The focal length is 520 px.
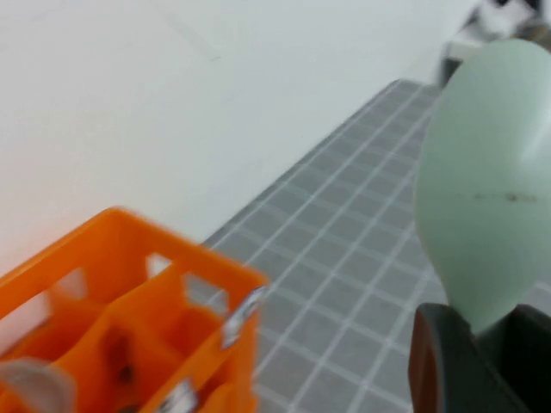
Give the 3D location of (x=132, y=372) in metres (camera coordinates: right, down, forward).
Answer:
(-0.087, 0.099, 0.325)

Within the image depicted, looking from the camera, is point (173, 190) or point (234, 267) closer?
point (234, 267)

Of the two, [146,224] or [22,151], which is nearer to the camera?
[22,151]

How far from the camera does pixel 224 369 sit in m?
0.315

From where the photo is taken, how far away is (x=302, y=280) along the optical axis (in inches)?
19.96

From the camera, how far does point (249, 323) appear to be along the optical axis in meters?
0.315

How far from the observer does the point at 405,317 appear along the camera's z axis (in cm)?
46.8

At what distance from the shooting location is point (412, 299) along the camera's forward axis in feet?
1.600

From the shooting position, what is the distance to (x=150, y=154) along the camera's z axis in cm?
41.4

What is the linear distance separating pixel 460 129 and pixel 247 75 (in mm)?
409

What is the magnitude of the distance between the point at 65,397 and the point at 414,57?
83.6 cm

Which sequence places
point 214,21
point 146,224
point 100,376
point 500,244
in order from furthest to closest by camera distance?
1. point 214,21
2. point 146,224
3. point 100,376
4. point 500,244

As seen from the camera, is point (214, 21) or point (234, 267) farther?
point (214, 21)

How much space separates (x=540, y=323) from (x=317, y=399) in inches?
12.71

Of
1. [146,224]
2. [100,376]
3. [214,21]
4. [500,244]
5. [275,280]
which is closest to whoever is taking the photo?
[500,244]

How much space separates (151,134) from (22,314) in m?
0.159

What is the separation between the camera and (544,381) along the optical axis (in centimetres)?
9.3

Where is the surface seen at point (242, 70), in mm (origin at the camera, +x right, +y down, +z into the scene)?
(-28, -133, 482)

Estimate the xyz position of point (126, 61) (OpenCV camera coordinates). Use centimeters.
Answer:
(-9.9, -10.4, 35.8)

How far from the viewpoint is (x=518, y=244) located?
102mm

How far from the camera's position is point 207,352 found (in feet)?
0.914

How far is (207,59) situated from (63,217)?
174 mm

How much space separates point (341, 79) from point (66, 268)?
0.461m
